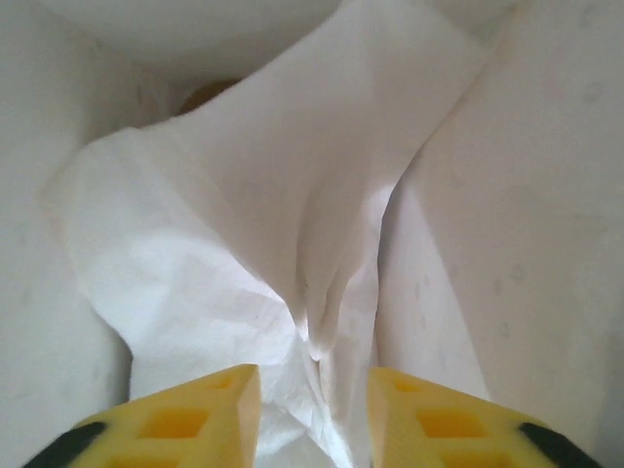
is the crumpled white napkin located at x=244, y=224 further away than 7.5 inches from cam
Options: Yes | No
No

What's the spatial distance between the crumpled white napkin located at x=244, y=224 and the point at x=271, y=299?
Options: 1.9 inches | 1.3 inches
1.3 inches

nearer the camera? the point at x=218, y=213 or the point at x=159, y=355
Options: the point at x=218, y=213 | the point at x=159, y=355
the point at x=218, y=213

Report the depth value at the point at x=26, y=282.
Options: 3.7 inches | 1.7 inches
3.7 inches

